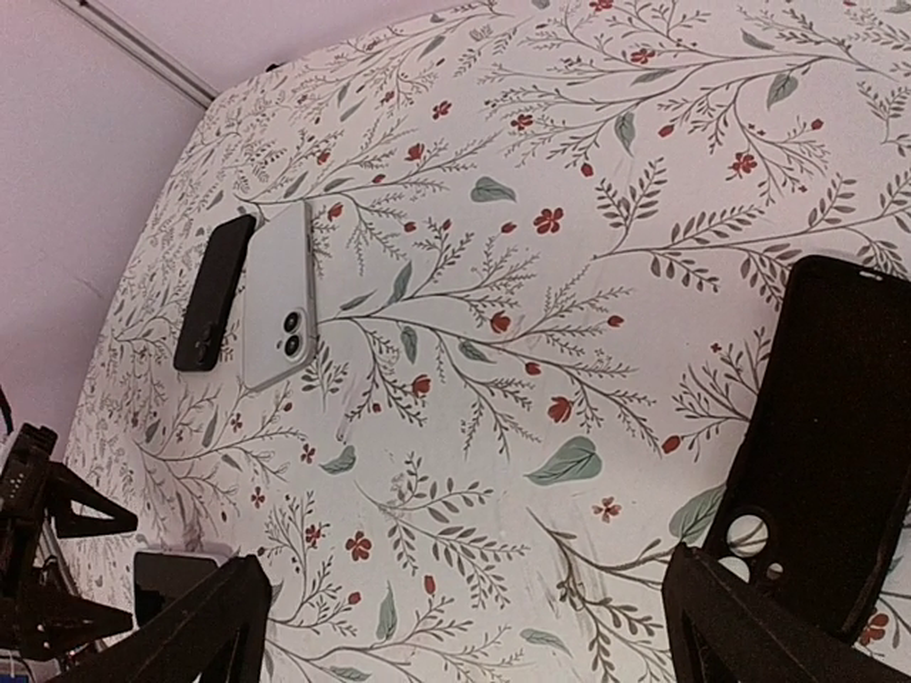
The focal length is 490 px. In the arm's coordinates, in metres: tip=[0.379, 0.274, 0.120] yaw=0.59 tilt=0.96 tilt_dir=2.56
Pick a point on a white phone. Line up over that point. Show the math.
White phone: pixel (279, 312)
Going straight down, the gripper lands at: (594, 558)
Gap right in the image: about -0.198 m
Gap up in the image: about 0.161 m
Image right, in the arm's axes = (cos(yaw), sin(yaw)) = (cos(0.59), sin(0.59)) = (0.831, 0.556)
Image up, in the arm's axes = (-sin(yaw), cos(yaw)) = (-0.556, 0.831)
Move = gap right * image right + gap up * image up = -0.198 * (0.831, 0.556) + 0.161 * (-0.556, 0.831) = (-0.254, 0.024) m
Goal = tip + move = (0.379, 0.274) + (-0.254, 0.024) = (0.125, 0.298) m
Distance to move = sqrt((-0.254)^2 + 0.024^2) = 0.255 m
Lined up to begin with (within 0.02 m)? 0.255 >= 0.02, so no
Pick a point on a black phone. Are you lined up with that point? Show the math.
Black phone: pixel (197, 352)
Going straight down, the gripper lands at: (594, 558)
Gap right in the image: about -0.304 m
Gap up in the image: about 0.153 m
Image right, in the arm's axes = (cos(yaw), sin(yaw)) = (cos(0.59), sin(0.59)) = (0.831, 0.556)
Image up, in the arm's axes = (-sin(yaw), cos(yaw)) = (-0.556, 0.831)
Move = gap right * image right + gap up * image up = -0.304 * (0.831, 0.556) + 0.153 * (-0.556, 0.831) = (-0.338, -0.042) m
Goal = tip + move = (0.379, 0.274) + (-0.338, -0.042) = (0.041, 0.232) m
Distance to move = sqrt((-0.338)^2 + (-0.042)^2) = 0.341 m
Lined up (within 0.02 m)? 0.341 >= 0.02, so no
